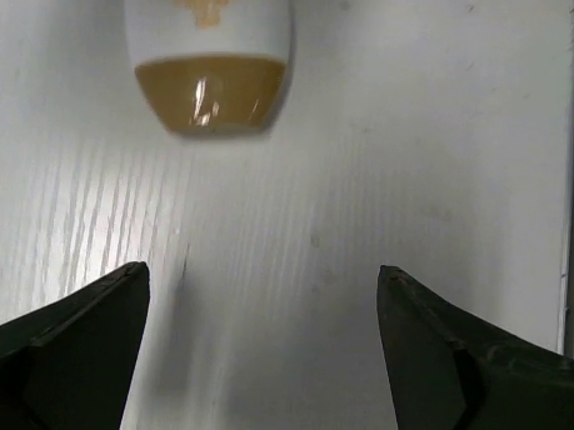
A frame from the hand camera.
shallower of the spot at pixel (317, 115) and the egg located at (208, 23): The egg located at (208, 23).
depth of the spot at pixel (354, 360): 0.191 metres.
range to the spot at pixel (495, 176): 0.207 metres.
the spot at pixel (106, 64) distance from viewpoint: 0.192 metres.
camera-to-spot at pixel (75, 170) distance: 0.185 metres.
line length the spot at pixel (317, 115) to the spot at pixel (106, 64): 0.085 metres.
